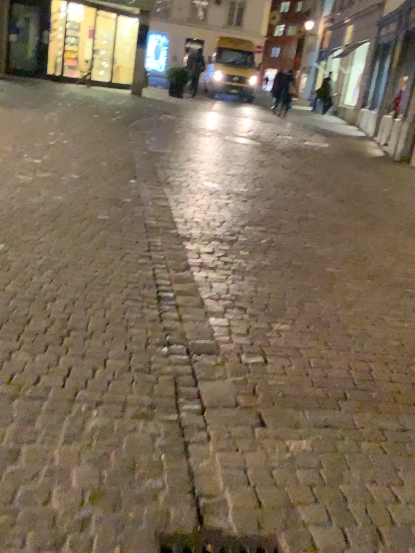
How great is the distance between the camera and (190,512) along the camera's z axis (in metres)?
2.03

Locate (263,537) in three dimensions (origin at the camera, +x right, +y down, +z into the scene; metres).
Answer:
(0.17, 0.81, 1.97)

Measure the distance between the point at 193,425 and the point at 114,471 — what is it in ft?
1.47

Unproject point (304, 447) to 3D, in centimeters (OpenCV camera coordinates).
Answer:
(38, 66, 247)

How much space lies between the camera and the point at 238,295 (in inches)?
158

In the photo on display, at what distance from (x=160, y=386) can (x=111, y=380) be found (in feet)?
0.69

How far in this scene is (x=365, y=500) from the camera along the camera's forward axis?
2194 mm

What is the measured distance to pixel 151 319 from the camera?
345 cm

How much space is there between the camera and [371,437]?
260 centimetres

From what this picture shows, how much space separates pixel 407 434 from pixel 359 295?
179 centimetres

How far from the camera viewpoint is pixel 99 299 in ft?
11.8

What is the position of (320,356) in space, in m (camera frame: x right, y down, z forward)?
(0.59, 0.42, 3.32)

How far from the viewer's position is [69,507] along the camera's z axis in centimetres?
195

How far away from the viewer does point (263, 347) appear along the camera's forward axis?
3.33 meters

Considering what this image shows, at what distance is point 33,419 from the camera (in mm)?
2356
